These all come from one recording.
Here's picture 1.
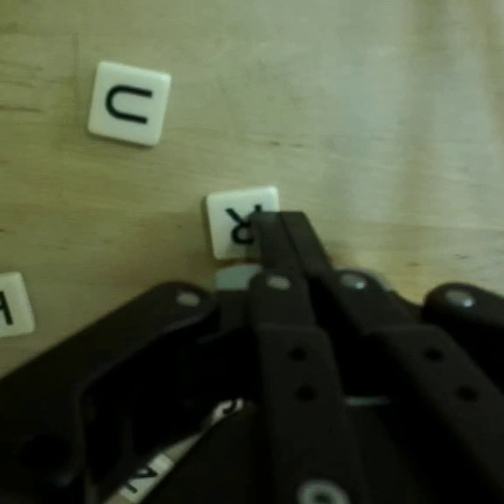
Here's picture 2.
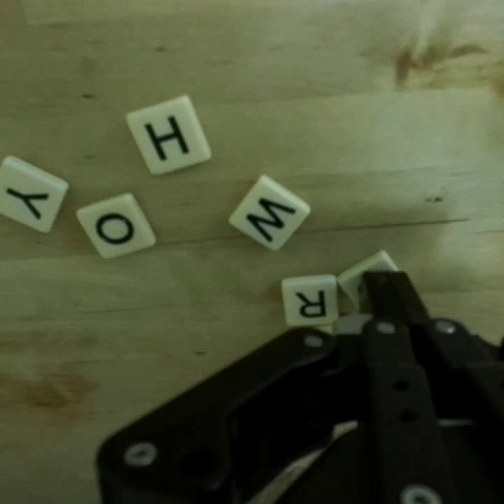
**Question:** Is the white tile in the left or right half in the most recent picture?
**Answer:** left

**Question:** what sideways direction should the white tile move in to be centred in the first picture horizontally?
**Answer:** right

